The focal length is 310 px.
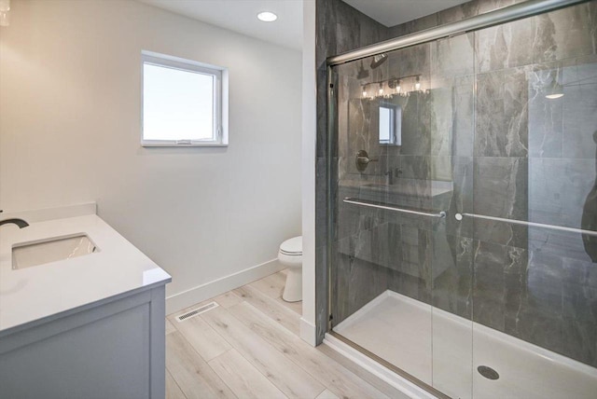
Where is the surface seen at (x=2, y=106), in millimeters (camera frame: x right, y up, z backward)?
(-1598, 501, -1646)

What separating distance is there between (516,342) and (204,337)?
6.64 ft

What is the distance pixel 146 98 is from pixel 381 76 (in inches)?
66.9

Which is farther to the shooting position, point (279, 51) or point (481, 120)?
point (279, 51)

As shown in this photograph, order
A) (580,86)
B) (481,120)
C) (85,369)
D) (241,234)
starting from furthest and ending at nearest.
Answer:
1. (241,234)
2. (481,120)
3. (580,86)
4. (85,369)

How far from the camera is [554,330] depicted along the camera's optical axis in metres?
1.80

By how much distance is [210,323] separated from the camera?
88.4 inches

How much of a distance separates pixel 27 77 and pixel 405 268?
2696 mm

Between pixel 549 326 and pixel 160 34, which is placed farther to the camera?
pixel 160 34

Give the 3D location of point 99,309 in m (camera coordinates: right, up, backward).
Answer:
(-0.58, -0.32, -0.89)

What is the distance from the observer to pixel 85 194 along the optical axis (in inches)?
76.3

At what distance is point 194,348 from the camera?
6.48 ft

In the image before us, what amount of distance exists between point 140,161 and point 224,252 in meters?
1.03

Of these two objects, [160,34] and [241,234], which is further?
[241,234]

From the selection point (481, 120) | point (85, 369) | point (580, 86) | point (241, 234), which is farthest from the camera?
point (241, 234)

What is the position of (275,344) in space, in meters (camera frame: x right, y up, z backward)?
(-0.15, -0.96, -2.01)

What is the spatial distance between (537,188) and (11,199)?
117 inches

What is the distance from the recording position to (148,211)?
2242mm

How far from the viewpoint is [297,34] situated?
8.71ft

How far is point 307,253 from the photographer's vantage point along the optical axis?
2.01m

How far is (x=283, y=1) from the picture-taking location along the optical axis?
206 cm

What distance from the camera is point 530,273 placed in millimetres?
1838

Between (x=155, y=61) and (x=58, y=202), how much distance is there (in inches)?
46.8
